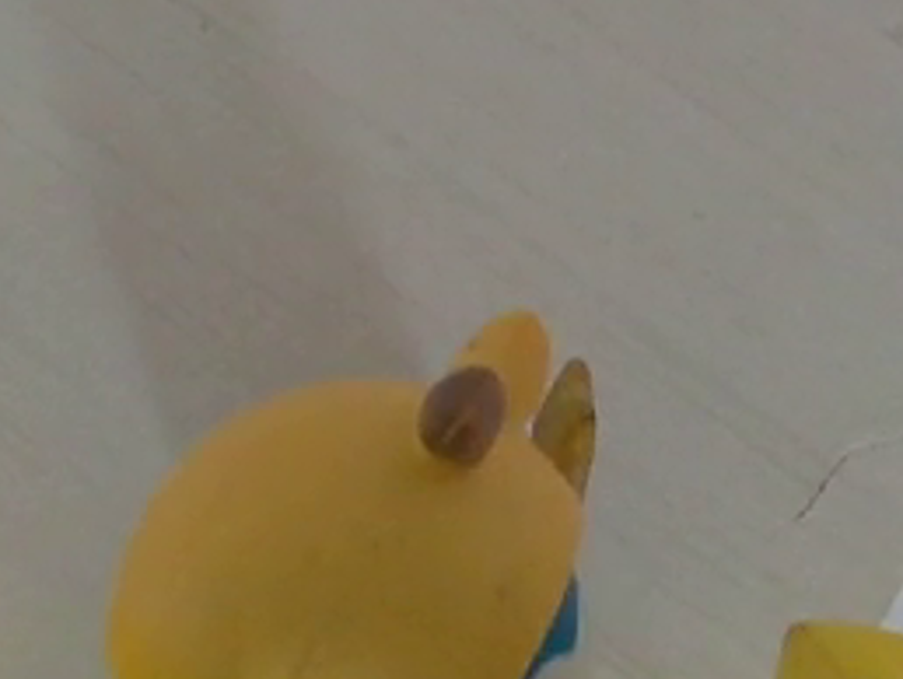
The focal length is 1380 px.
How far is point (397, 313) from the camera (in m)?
0.12
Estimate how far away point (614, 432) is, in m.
0.12
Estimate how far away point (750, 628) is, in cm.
11.2
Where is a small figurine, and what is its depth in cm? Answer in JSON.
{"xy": [344, 628], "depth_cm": 6.9}
